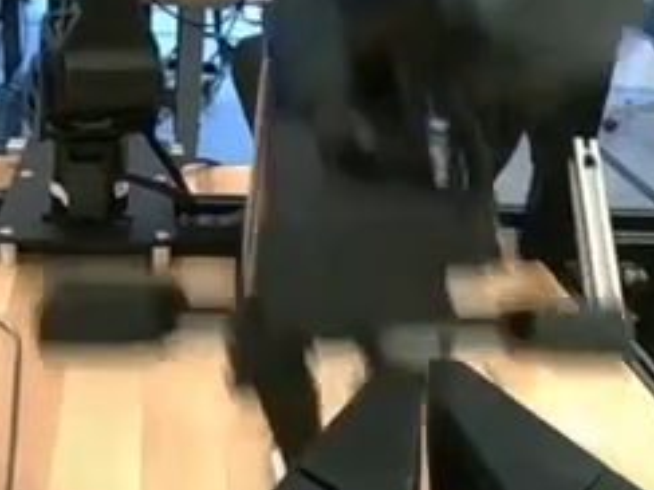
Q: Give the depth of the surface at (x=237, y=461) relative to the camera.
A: about 45 cm
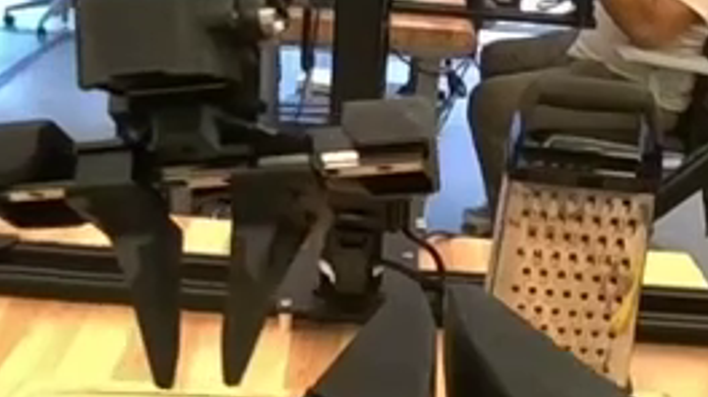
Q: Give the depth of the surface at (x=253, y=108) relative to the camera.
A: about 33 cm
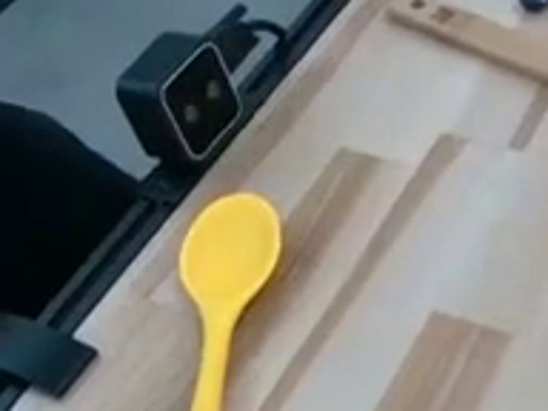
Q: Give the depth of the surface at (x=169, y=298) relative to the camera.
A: about 43 cm
